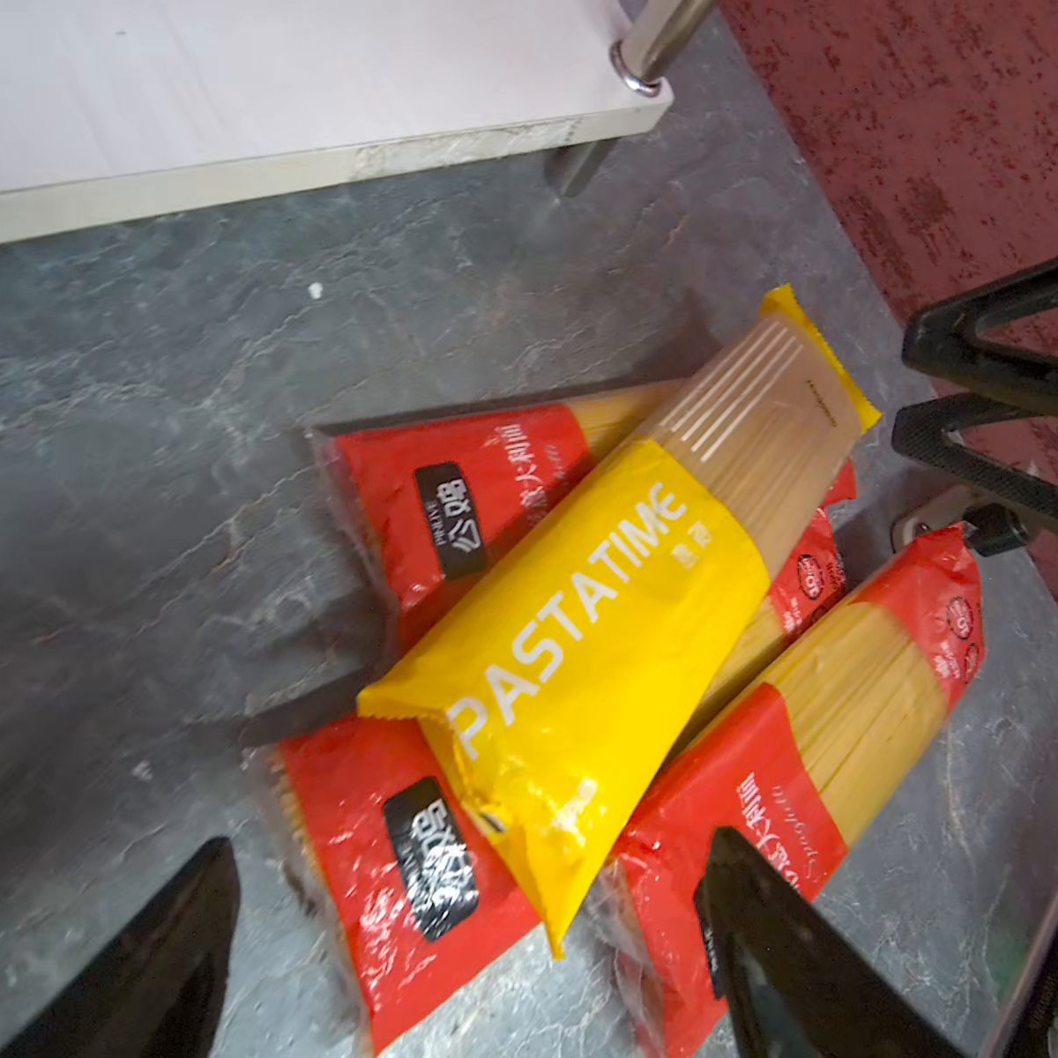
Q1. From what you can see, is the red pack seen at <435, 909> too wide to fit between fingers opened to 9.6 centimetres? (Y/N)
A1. N

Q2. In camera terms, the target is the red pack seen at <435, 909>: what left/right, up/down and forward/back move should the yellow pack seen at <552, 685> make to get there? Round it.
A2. 4 centimetres to the left; 6 centimetres down; 1 centimetre back

